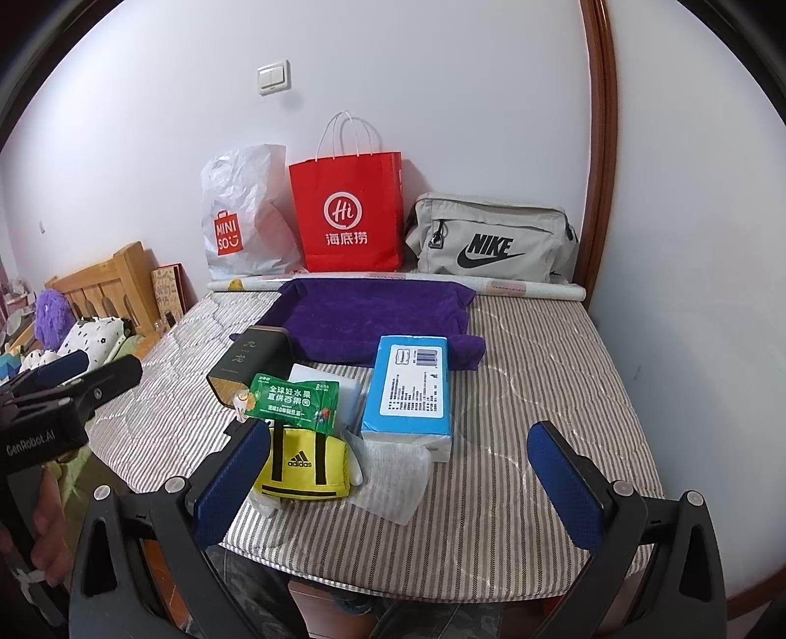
For the blue tissue pack located at [407, 402], the width is 8.8 centimetres.
The Miniso plastic bag located at [246, 234] sits 58.7 centimetres from the camera.
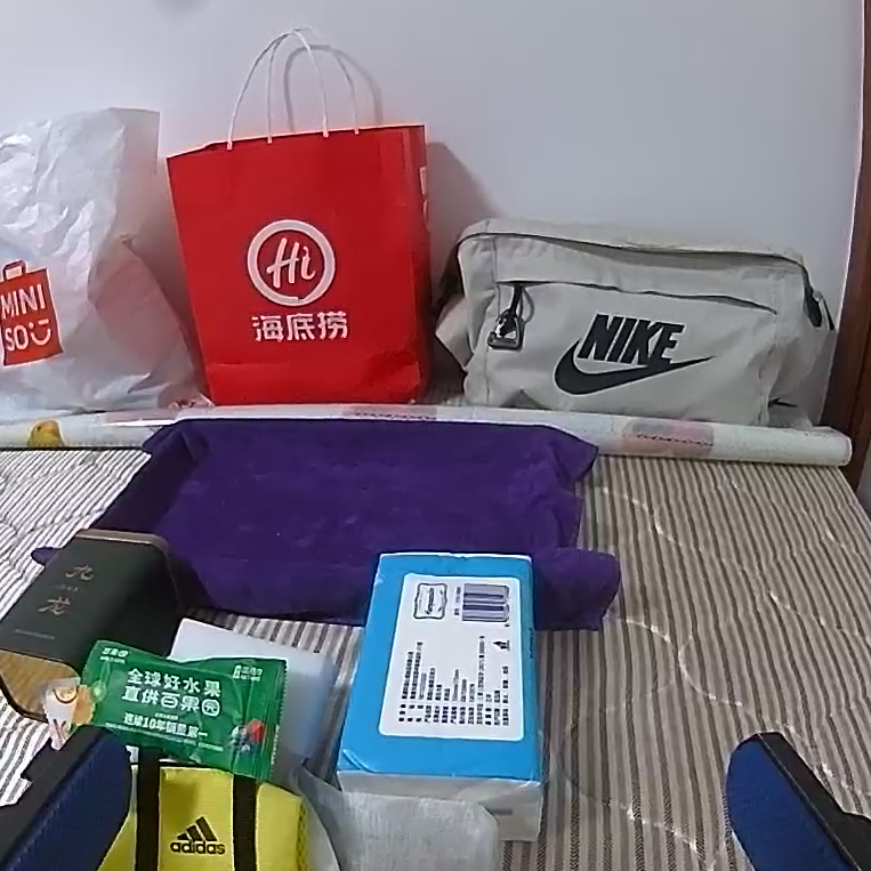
The purple towel located at [279, 515] sits 54.4 centimetres from the camera.
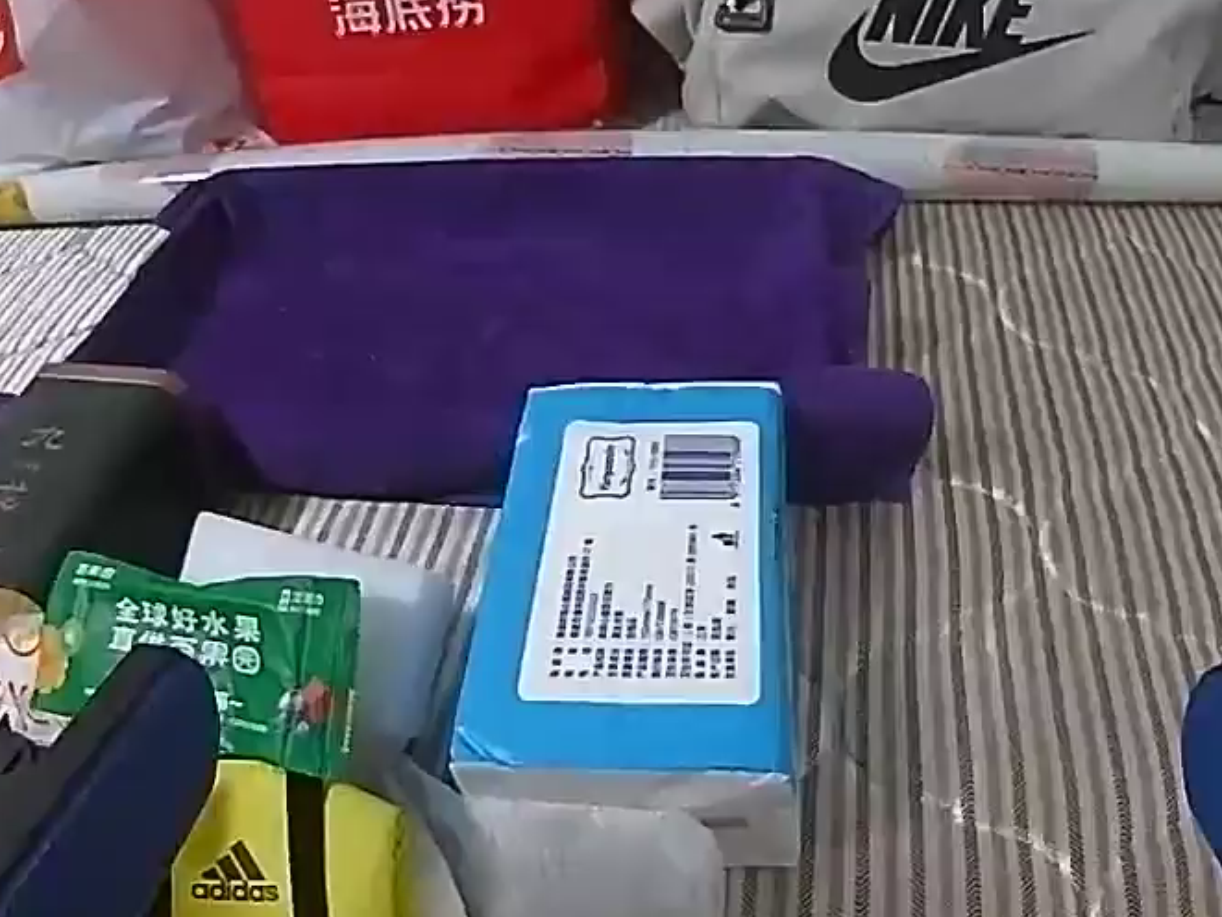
The purple towel located at [365, 320] sits 53.1 centimetres from the camera.
